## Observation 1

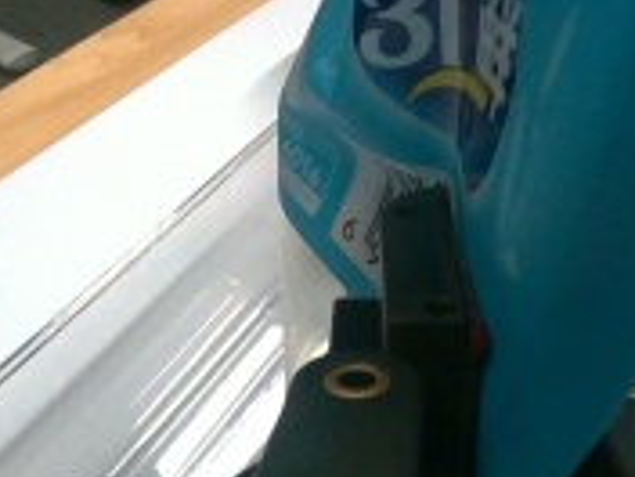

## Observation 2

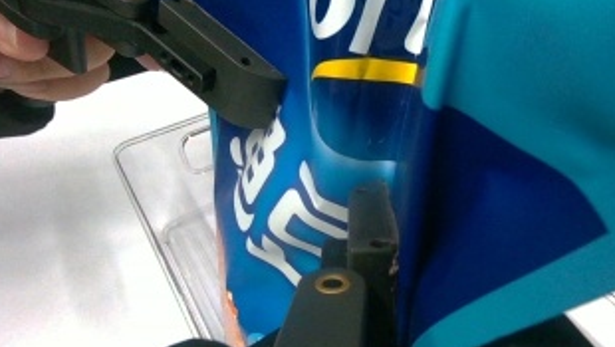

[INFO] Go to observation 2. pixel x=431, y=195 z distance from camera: 0.068 metres
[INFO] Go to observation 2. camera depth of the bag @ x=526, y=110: 0.051 metres
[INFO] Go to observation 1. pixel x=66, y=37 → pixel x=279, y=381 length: 1.477 metres
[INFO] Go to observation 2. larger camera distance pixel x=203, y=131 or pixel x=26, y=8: pixel x=203, y=131
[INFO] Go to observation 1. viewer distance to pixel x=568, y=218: 0.059 metres
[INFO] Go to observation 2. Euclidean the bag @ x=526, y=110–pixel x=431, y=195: 0.022 metres
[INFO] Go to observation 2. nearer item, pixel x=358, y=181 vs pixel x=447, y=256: pixel x=447, y=256
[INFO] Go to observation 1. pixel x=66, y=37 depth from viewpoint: 1.608 metres
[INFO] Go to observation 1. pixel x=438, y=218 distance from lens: 0.104 metres
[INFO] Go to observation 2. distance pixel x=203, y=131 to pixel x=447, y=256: 0.232 metres
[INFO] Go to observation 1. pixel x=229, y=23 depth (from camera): 0.502 metres
